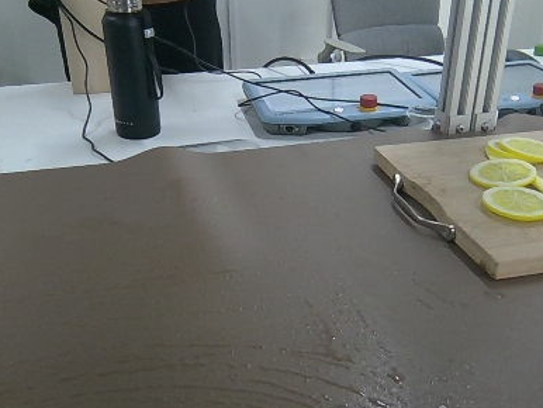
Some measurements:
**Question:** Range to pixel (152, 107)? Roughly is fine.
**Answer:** About 1.04 metres.

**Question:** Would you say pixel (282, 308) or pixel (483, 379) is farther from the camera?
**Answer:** Pixel (282, 308) lies farther out.

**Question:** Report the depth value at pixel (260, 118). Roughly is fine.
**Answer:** Looks like 1.06 metres.

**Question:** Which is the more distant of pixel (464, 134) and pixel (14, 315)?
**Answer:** Pixel (464, 134) is deeper.

